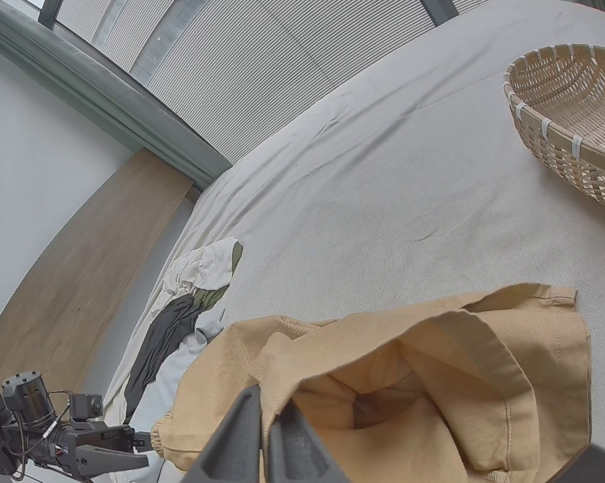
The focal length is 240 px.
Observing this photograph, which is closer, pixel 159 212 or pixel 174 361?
pixel 174 361

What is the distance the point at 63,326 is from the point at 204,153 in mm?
1112

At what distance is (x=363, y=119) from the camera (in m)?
0.56

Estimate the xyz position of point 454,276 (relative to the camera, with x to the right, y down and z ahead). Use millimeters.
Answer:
(153, 32, 219)

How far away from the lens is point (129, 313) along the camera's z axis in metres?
0.80

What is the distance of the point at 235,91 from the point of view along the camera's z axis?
3.588ft

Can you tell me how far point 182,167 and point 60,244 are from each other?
819mm

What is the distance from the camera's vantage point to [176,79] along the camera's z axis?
103.5 cm

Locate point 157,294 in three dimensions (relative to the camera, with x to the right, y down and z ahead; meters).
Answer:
(-0.557, 0.203, 0.793)

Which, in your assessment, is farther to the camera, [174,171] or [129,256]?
[174,171]

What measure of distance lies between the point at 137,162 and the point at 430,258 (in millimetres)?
1445

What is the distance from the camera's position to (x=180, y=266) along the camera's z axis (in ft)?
1.97

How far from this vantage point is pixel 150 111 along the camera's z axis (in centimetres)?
101.8

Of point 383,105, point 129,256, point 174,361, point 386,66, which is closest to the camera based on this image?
point 174,361

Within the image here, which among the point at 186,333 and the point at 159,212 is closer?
the point at 186,333

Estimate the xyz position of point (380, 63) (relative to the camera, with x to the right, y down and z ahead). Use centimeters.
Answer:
(32.6, -69.8, 81.5)

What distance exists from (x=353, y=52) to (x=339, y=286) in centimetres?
115.4

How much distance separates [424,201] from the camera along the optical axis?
0.30 m

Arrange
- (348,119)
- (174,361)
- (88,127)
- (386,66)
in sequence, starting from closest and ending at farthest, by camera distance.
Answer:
(174,361), (348,119), (386,66), (88,127)

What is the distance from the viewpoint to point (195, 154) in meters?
1.23

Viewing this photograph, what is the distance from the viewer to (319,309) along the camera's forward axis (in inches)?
12.00

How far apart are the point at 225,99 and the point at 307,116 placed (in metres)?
0.52

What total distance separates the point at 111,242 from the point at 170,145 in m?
0.65
